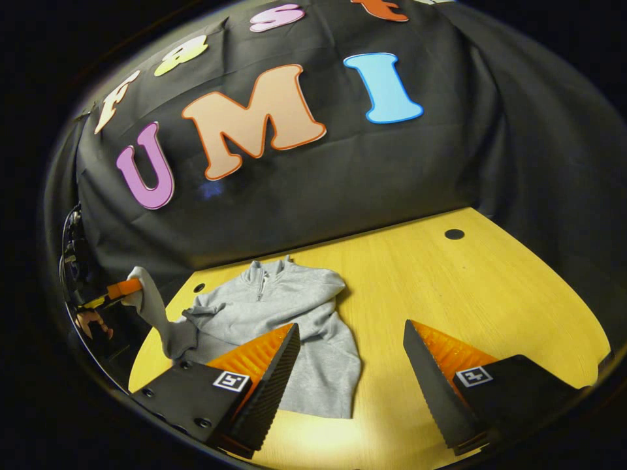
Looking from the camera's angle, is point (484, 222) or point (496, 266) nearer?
point (496, 266)

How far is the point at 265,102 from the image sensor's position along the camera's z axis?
46.8 centimetres

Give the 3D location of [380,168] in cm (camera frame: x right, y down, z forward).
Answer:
(18.1, -21.2, 53.8)

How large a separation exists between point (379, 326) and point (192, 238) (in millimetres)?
699

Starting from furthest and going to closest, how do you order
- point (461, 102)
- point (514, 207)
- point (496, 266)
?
1. point (514, 207)
2. point (461, 102)
3. point (496, 266)

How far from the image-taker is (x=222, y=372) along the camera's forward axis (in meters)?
0.072

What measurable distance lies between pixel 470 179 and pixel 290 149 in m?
0.566

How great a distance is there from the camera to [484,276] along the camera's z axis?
0.304m

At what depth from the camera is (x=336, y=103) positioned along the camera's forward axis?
468 millimetres

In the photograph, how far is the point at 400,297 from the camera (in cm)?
35.9

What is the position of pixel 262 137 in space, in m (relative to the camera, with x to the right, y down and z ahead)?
(-0.152, -0.306, 0.518)

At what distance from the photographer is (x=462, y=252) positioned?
394 millimetres

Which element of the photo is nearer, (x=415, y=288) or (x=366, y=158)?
(x=415, y=288)

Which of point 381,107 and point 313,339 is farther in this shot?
point 381,107

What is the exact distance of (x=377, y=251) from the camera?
0.532 metres

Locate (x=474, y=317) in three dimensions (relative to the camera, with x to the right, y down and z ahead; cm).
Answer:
(25.5, 15.5, 24.1)

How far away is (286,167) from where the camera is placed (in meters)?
0.563

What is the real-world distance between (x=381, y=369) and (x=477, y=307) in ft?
0.657

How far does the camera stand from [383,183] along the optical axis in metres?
0.557

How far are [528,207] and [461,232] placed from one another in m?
0.392

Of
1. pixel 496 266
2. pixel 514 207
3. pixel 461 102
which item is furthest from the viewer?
pixel 514 207

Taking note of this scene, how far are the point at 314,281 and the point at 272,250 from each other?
298 millimetres

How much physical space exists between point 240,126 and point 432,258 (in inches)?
25.30
